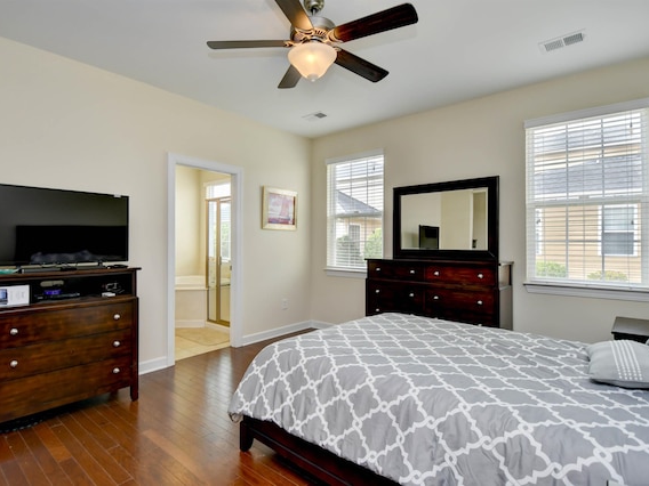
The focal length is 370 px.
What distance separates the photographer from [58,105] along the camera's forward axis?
296 centimetres

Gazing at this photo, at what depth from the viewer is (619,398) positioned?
4.96ft

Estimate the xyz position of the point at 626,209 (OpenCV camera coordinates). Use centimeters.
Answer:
(258, -29, 326)

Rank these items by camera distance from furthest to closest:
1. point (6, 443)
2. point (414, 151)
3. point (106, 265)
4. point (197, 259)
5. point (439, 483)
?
point (197, 259)
point (414, 151)
point (106, 265)
point (6, 443)
point (439, 483)

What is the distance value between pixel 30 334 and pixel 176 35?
236cm

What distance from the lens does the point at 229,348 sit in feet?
14.4

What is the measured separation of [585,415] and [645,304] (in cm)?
250

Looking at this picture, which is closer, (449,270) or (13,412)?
(13,412)

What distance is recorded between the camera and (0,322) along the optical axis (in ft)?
7.46

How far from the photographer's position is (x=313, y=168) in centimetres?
549

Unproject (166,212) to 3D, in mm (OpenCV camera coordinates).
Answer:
(-1626, -310, 3686)

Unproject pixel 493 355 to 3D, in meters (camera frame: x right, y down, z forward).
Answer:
(0.92, 0.62, 2.05)

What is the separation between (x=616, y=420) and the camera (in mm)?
1333

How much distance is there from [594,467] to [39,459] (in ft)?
8.98

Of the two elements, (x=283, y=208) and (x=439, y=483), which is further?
(x=283, y=208)

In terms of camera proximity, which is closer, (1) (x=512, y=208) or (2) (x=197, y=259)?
(1) (x=512, y=208)

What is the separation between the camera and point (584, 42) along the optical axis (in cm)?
291

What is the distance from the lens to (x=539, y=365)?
6.20ft

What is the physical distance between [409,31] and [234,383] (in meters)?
3.24

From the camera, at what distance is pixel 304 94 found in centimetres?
376

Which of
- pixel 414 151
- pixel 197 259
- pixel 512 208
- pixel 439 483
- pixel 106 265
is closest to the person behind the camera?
pixel 439 483

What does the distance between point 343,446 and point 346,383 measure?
0.27 meters

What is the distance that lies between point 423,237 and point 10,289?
3805 millimetres
